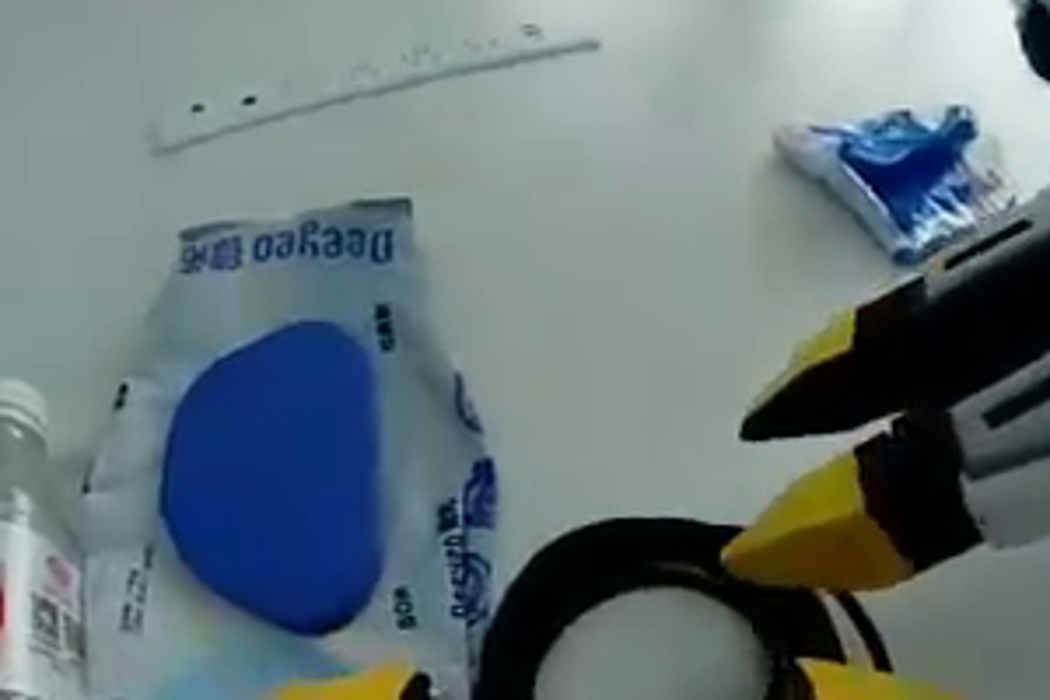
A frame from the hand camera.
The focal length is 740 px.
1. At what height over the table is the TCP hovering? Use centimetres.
7.6 centimeters
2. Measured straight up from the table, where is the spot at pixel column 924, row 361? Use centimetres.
7.9 centimeters
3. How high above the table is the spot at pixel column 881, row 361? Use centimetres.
7.5 centimeters
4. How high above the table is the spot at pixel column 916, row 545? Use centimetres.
8.3 centimeters
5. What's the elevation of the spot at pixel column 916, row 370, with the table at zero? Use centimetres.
7.6 centimeters
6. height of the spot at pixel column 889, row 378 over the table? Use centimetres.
7.0 centimeters
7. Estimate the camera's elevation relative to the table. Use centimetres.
20.1 centimeters
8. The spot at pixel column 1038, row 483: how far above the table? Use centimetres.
10.8 centimeters
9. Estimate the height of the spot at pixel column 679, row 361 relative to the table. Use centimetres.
0.0 centimeters
